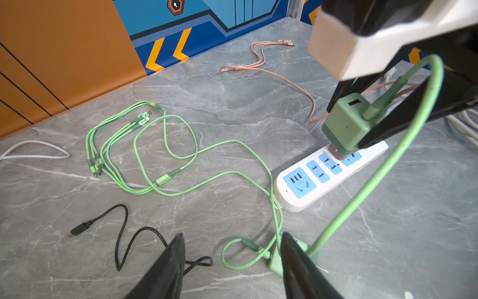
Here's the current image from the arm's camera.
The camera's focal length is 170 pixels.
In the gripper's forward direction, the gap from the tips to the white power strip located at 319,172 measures 5.3 inches.
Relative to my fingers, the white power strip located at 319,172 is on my right.
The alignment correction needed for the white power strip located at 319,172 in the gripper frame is 4.8 inches to the right and 2.0 inches down.
